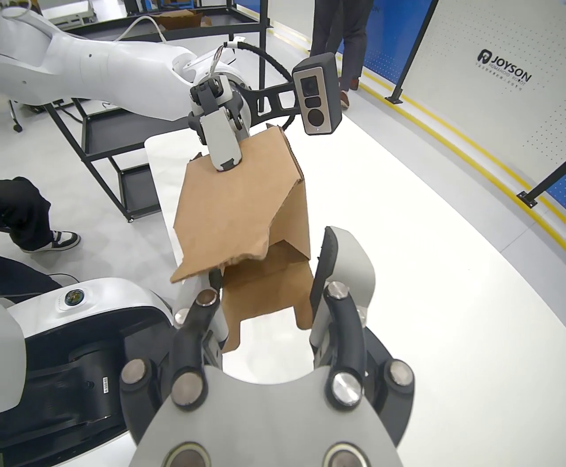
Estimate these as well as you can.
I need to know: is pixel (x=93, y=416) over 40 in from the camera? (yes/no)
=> no
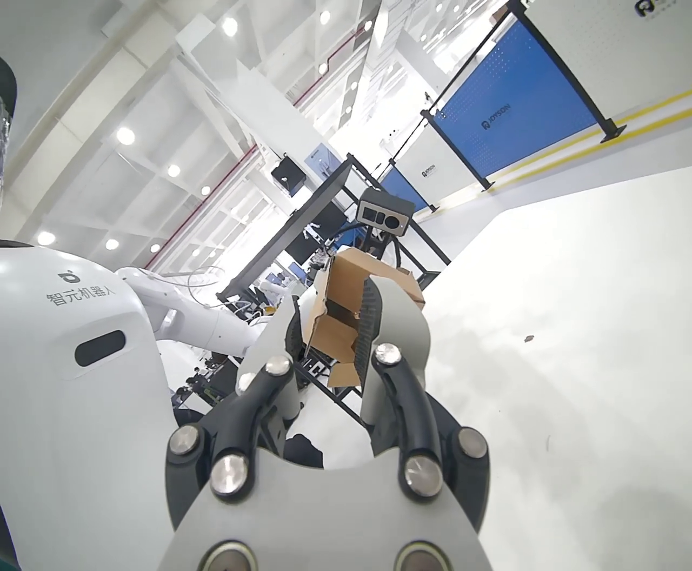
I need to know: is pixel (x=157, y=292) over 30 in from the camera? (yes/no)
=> no
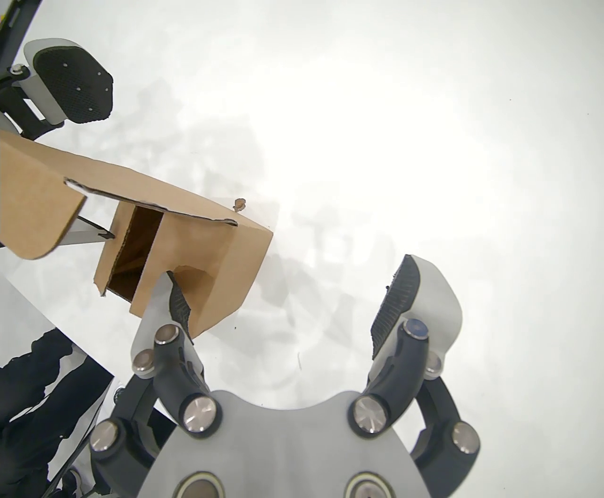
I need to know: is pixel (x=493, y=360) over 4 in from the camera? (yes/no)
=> yes
